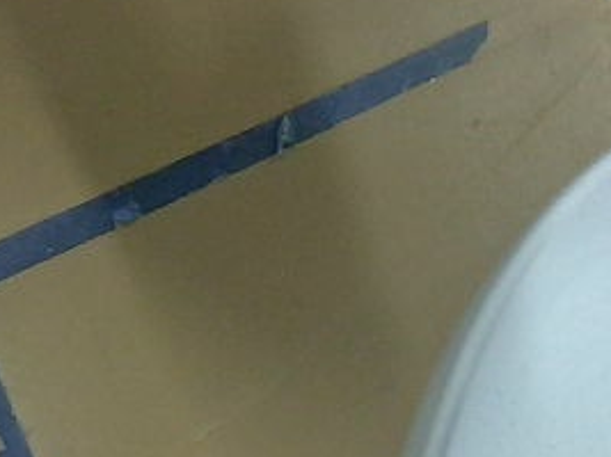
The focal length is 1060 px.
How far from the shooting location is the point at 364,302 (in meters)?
0.329

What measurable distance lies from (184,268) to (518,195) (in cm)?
12.3

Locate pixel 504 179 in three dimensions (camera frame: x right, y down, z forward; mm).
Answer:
(65, -16, 351)

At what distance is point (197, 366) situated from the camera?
30.1cm

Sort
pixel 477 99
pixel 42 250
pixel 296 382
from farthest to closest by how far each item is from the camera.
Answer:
pixel 477 99, pixel 296 382, pixel 42 250

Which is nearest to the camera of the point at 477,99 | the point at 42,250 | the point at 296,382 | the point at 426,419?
the point at 426,419

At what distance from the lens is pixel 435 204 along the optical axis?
338 millimetres

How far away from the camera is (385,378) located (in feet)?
1.106

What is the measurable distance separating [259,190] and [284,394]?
2.47 inches

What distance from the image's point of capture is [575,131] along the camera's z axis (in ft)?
1.195

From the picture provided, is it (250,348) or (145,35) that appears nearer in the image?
(145,35)

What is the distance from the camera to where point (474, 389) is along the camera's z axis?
0.177 meters

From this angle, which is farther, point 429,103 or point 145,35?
point 429,103

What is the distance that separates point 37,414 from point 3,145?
7.1cm

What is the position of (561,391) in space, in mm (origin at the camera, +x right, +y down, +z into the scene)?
(45, 29, 187)

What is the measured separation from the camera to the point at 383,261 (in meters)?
0.330

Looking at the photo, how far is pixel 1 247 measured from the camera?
26.6 cm

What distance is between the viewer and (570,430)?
0.188 m

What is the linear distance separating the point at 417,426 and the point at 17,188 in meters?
0.147

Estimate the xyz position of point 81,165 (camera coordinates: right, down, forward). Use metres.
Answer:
(-0.058, -0.016, 0.275)

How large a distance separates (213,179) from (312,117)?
0.118 feet

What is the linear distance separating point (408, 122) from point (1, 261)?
0.428 feet

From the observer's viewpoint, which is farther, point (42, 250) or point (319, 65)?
point (319, 65)
